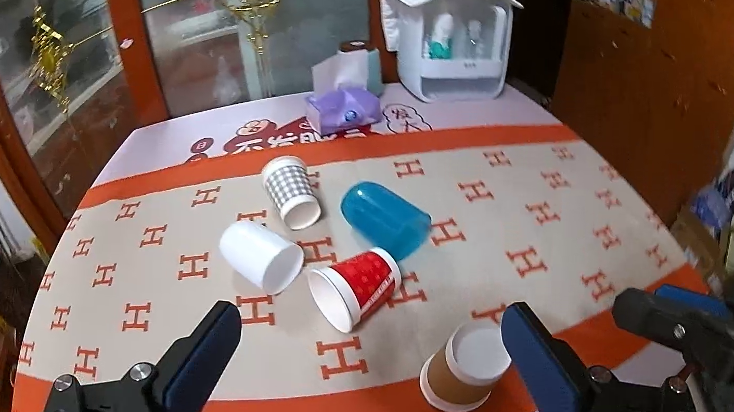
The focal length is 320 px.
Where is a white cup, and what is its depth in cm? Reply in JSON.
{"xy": [260, 256], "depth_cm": 33.1}
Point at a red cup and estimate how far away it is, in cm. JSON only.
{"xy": [356, 287], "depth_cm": 29.7}
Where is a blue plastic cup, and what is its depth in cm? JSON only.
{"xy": [387, 222], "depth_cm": 36.5}
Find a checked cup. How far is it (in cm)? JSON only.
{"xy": [291, 191], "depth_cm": 40.6}
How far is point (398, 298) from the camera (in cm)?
35.3
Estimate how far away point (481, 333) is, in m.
0.234
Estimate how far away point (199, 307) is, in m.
0.340
